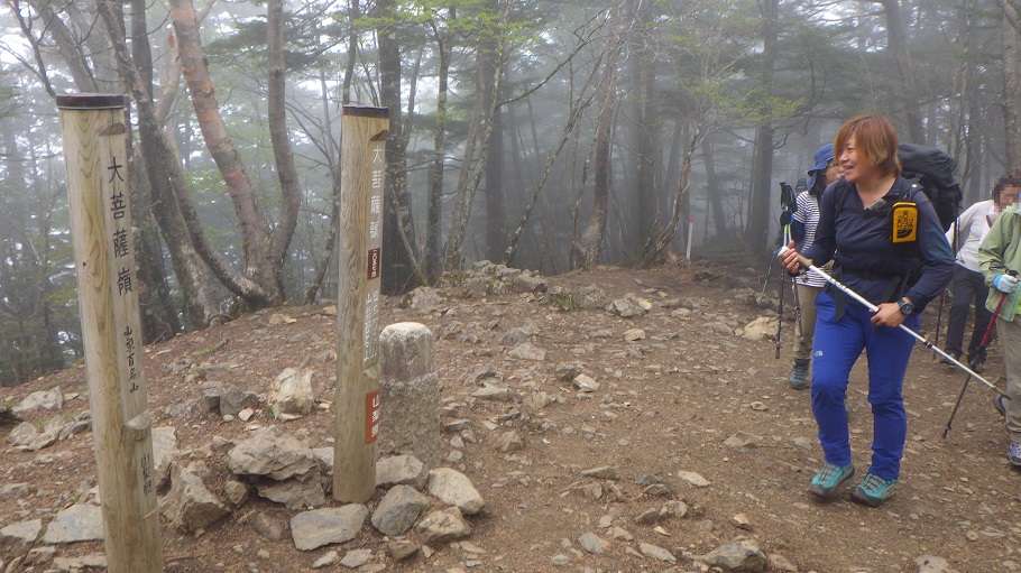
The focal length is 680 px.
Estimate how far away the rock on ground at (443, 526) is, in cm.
344.1
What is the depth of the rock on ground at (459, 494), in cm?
377.7
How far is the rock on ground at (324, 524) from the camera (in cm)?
342.6
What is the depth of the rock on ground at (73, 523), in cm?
332.6
